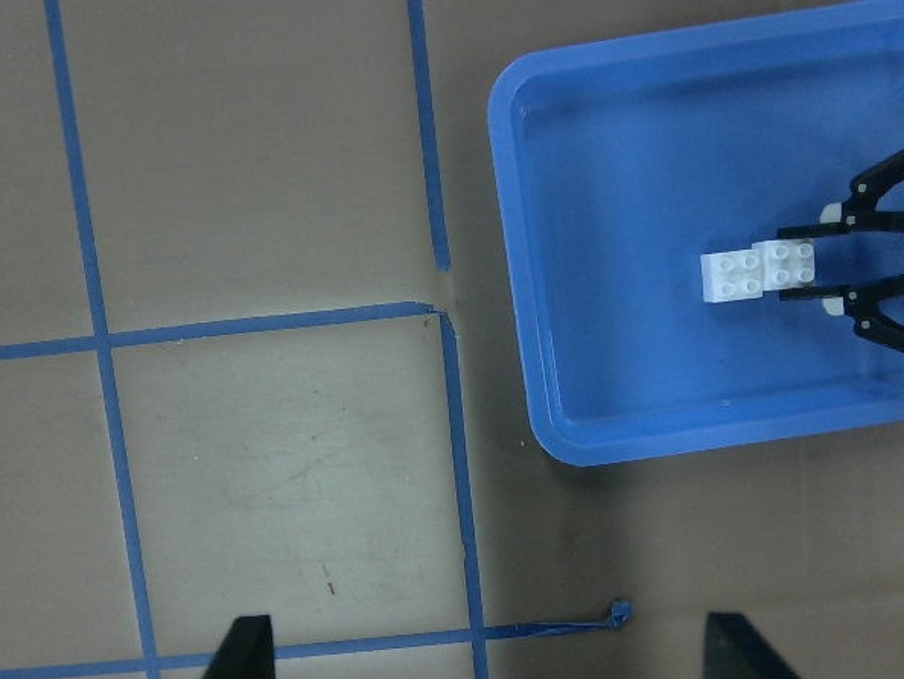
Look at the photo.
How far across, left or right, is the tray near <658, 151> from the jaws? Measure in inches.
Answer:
right 5.2 inches
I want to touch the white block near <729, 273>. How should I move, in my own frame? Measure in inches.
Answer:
right 6.9 inches, up 3.3 inches, forward 12.3 inches
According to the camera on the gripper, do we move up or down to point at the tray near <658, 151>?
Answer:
up
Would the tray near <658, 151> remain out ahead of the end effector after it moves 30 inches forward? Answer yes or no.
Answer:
no
